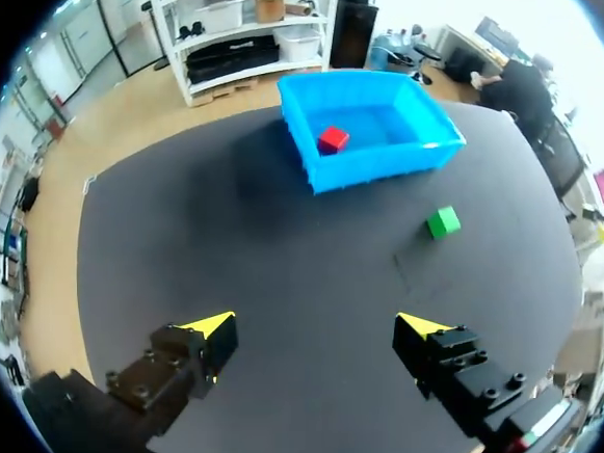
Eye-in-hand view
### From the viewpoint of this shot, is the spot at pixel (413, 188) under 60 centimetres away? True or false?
true

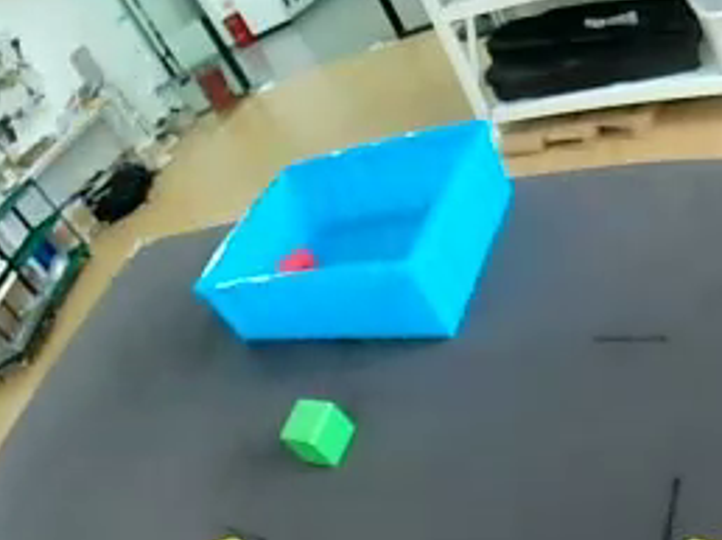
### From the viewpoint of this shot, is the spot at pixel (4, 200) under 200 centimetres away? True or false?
false

